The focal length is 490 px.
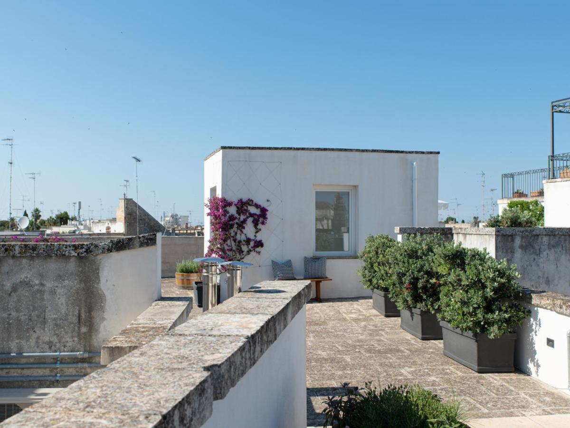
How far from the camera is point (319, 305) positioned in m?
10.3

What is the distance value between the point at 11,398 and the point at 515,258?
21.2 ft

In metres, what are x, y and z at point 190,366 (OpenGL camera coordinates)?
(-0.30, -0.49, -1.56)

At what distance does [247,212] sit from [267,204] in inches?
20.8

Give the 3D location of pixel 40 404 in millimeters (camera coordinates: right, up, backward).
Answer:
(-606, -472, -1208)

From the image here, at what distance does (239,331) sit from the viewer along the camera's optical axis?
210cm

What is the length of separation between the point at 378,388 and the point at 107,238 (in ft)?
13.2

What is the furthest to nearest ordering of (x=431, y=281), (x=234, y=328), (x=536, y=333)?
(x=431, y=281), (x=536, y=333), (x=234, y=328)

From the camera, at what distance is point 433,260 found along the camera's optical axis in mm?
6613

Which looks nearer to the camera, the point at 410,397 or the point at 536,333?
the point at 410,397

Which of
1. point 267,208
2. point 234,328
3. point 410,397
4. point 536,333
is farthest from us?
point 267,208

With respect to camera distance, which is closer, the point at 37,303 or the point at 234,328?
the point at 234,328

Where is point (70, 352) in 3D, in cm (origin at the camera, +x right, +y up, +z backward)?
(-168, -108, -381)

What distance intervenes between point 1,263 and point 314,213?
831 centimetres

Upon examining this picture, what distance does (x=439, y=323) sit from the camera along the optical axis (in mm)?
7195

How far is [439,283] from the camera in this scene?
6.60 metres

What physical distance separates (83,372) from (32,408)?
2.88 metres

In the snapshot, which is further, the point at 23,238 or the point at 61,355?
the point at 23,238

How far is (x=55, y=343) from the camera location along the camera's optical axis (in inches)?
149

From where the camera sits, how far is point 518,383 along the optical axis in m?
5.16

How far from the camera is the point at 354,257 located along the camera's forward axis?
1145 cm

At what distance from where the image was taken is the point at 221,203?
10.9m

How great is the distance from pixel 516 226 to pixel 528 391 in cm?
371
